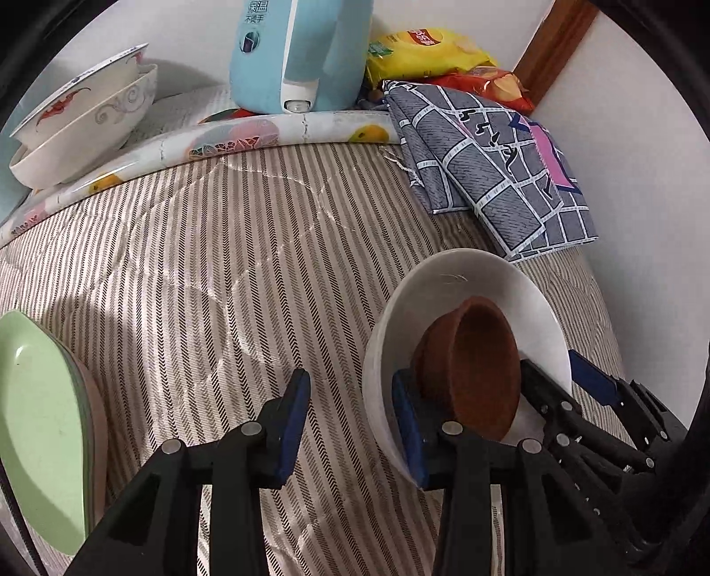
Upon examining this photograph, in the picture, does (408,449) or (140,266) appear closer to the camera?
(408,449)

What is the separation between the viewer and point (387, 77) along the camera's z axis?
8.88 inches

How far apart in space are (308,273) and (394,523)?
0.162 metres

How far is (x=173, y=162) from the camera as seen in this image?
165 mm

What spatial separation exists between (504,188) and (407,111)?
10.0 centimetres

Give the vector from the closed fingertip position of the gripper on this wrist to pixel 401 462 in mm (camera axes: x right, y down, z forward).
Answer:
(19, 22, -43)

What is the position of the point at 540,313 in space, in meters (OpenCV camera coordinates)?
(0.108, 0.003, 0.129)

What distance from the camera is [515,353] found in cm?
12.2

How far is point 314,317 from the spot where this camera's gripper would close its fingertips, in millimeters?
44

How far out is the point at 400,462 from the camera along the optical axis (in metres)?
0.088

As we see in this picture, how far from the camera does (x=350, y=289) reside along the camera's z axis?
0.168m

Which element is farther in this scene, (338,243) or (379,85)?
(379,85)

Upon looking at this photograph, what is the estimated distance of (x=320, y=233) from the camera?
17.9 cm

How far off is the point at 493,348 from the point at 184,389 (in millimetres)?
164

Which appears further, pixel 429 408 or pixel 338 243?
pixel 338 243

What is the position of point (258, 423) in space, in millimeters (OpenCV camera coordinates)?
(-30, 38, 80)

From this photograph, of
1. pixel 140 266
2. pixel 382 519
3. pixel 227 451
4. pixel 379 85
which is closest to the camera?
pixel 227 451

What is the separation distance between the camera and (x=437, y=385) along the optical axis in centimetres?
9.9

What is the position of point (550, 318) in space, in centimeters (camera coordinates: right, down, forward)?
(11.4, 0.6, 12.6)

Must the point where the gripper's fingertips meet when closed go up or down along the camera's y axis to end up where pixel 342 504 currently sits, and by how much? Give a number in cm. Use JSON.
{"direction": "down", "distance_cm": 7.2}

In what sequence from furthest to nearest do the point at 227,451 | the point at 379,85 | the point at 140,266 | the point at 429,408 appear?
1. the point at 379,85
2. the point at 140,266
3. the point at 429,408
4. the point at 227,451

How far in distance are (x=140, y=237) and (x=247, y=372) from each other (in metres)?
0.128

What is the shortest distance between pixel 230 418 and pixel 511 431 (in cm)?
15.6

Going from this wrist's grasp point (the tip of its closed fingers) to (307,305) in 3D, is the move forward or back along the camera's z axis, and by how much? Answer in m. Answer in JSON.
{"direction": "forward", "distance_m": 0.028}

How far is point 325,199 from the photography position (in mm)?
191

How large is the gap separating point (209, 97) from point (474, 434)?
1.283 feet

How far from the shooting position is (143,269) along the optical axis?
0.142m
